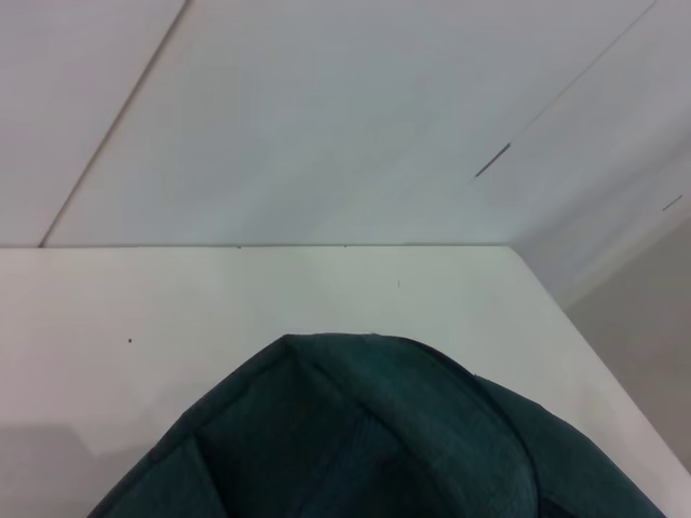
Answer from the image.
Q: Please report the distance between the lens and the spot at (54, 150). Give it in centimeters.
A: About 32.2 centimeters from the camera.
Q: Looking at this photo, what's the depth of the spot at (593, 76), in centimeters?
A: Close to 55.7 centimeters.
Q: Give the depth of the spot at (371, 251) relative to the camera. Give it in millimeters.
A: Maybe 625 millimeters.
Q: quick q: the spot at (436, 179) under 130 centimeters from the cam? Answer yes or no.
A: Yes
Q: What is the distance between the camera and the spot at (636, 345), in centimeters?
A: Close to 150.6 centimeters.
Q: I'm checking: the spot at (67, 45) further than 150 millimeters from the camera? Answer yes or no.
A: Yes
